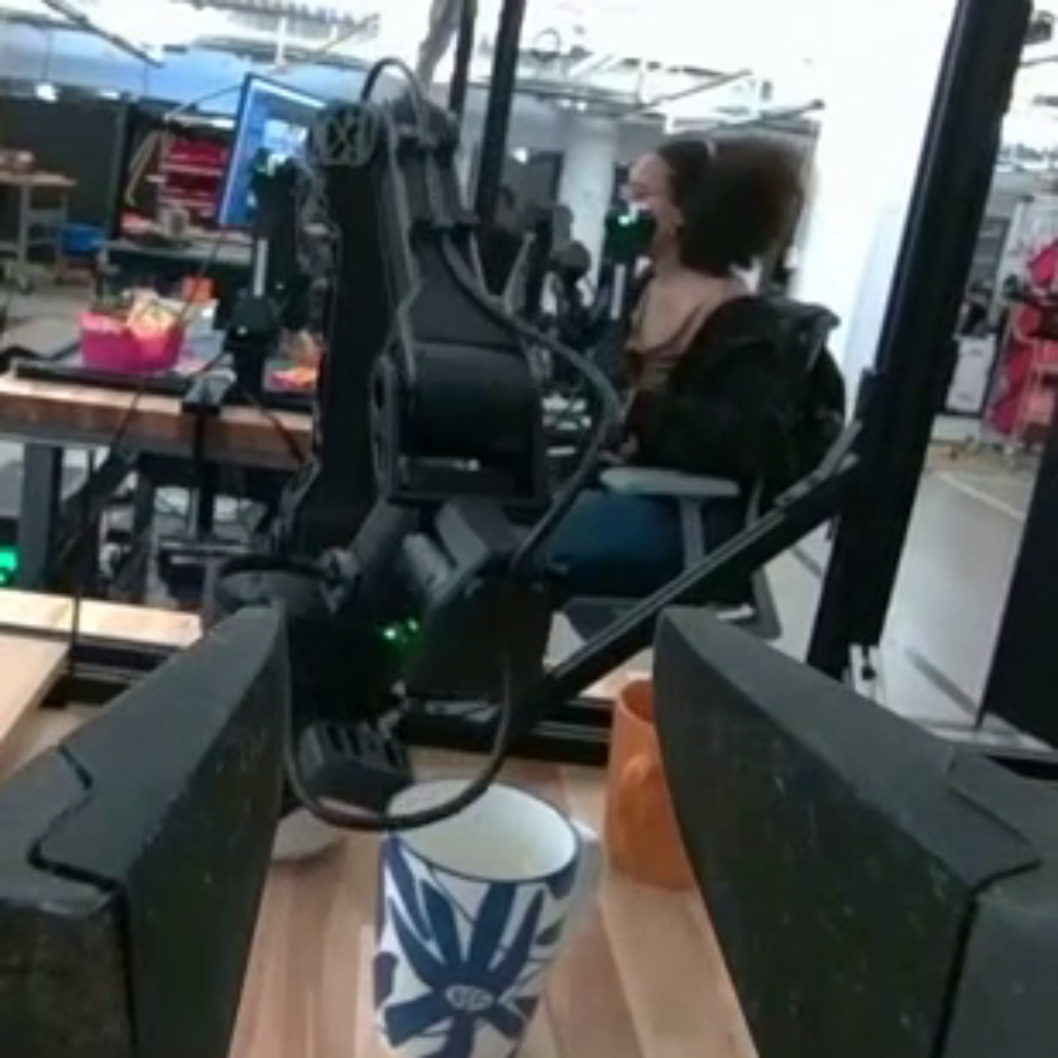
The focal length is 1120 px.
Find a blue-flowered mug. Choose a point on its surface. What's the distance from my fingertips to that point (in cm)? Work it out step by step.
Where the fingertips would meet: pixel (488, 660), depth: about 11.0 cm
Blue-flowered mug: pixel (458, 905), depth: about 43.2 cm
Forward = object depth - fingertip depth = 43.2 - 11.0 = 32.2 cm
Right of the fingertips: about 1.8 cm
Down from the fingertips: about 15.2 cm
Distance = sqrt(forward^2 + right^2 + down^2) = sqrt(32.2^2 + 1.8^2 + 15.2^2) = 35.7 cm
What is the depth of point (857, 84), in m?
4.34
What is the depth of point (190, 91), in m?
5.21
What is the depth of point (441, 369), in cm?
52.1
